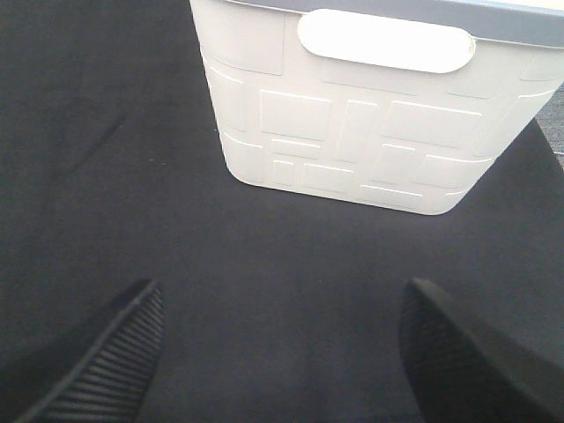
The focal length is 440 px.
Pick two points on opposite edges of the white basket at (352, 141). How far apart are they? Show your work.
Real span: about 21.0 cm
Opposite edges: (213, 107), (542, 107)
Span in pixels = 542 - 213 = 329 px
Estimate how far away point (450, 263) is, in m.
0.361
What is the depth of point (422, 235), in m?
0.375
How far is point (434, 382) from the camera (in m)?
0.100
